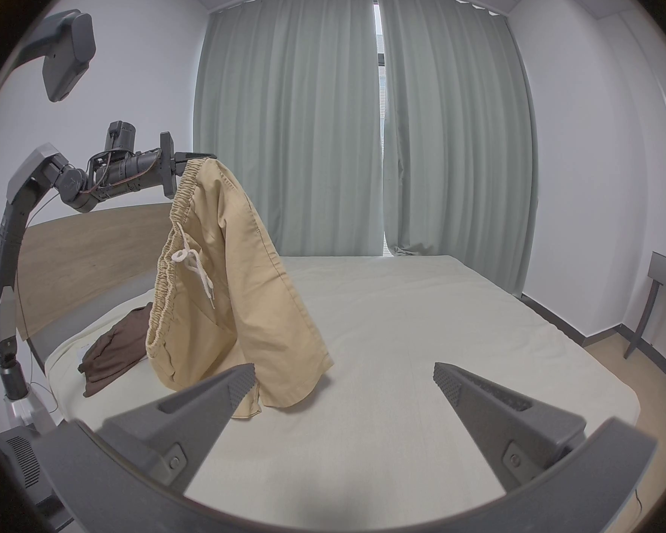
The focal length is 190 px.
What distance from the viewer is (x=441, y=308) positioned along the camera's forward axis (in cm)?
66.7

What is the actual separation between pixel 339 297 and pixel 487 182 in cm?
139.9

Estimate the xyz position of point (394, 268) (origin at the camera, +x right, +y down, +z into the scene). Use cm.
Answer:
(37.0, 0.9, 114.7)

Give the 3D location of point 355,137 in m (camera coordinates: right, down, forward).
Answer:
(0.149, -0.904, 1.209)

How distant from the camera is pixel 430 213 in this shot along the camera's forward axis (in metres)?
1.299

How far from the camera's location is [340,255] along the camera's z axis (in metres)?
1.519

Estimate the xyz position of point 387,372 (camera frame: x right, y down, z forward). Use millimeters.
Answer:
(124, 247, 407)

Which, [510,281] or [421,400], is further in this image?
[510,281]

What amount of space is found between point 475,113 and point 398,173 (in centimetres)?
81.4

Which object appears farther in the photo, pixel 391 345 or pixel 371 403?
pixel 391 345

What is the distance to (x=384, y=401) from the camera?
1.092ft

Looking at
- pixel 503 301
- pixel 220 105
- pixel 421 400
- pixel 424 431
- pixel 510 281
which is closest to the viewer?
pixel 424 431

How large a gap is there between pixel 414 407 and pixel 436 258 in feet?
4.096

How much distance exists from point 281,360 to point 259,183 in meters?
1.409

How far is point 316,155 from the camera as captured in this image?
1.265 metres

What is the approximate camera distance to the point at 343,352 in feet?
1.597

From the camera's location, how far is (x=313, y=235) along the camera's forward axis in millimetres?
1474

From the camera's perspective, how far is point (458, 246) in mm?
1371

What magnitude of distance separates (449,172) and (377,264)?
0.891 metres

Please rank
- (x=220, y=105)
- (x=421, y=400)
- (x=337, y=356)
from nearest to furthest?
(x=421, y=400)
(x=337, y=356)
(x=220, y=105)

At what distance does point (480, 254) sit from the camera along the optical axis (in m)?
1.313

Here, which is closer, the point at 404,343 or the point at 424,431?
the point at 424,431

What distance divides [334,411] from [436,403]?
0.672ft
